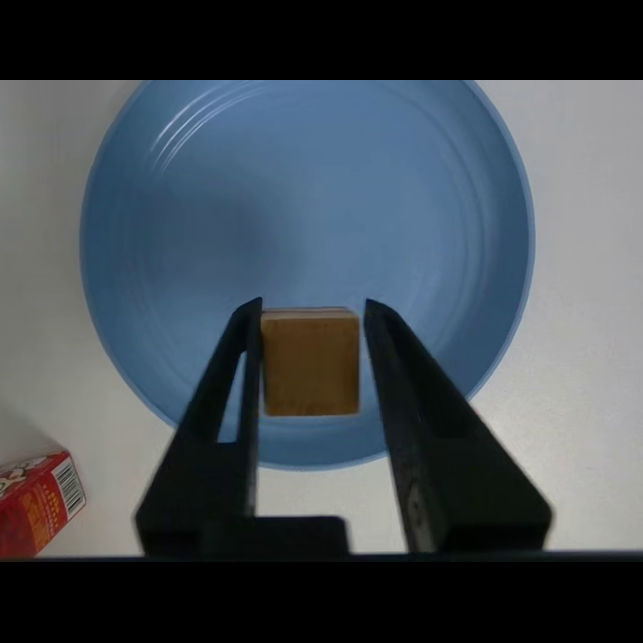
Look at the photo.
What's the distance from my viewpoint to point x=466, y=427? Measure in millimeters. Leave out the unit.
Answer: 81
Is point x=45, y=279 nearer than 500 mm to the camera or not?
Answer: yep
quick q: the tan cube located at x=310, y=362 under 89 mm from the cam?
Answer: nope
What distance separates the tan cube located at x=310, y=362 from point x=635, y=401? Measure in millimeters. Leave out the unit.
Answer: 203
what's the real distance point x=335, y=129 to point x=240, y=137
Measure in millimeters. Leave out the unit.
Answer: 46
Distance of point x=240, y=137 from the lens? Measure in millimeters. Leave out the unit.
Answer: 207
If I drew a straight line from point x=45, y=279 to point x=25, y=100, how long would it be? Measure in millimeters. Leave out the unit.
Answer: 93
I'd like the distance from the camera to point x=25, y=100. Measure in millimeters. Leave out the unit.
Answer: 208
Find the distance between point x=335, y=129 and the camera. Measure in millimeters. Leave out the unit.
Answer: 208
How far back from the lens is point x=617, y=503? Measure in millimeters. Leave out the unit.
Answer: 238
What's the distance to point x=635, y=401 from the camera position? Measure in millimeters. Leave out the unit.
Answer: 233
